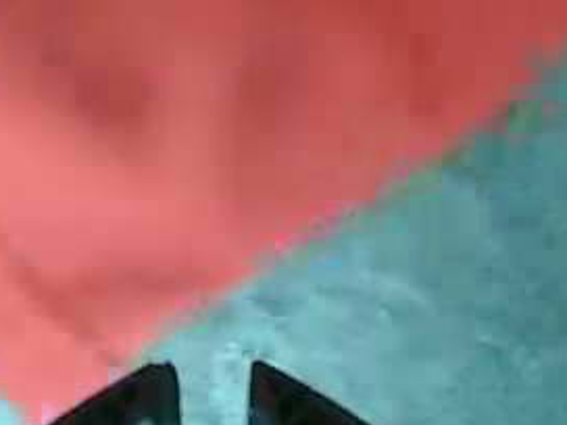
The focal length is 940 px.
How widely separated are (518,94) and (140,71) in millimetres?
63

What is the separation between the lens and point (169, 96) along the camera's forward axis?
150 millimetres

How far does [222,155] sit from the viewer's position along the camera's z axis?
15.8 centimetres

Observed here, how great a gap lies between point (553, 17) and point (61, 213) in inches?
3.42

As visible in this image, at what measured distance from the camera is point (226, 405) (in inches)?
7.44

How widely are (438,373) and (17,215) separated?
0.298 ft

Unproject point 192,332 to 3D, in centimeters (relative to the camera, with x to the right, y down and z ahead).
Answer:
(-1.7, 2.3, 17.8)

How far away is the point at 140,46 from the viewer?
145 millimetres

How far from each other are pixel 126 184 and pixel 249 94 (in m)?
0.026

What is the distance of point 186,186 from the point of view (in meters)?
0.160

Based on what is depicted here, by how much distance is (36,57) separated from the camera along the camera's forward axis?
0.143 meters

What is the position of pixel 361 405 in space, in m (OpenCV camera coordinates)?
(0.016, 0.040, 0.195)

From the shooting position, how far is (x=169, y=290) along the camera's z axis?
0.562 feet

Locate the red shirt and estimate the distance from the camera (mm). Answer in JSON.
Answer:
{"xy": [203, 7], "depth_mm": 143}

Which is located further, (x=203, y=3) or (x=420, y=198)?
(x=420, y=198)

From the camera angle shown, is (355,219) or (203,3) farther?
(355,219)

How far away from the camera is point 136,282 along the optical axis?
0.169 meters

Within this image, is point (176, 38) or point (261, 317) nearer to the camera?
point (176, 38)
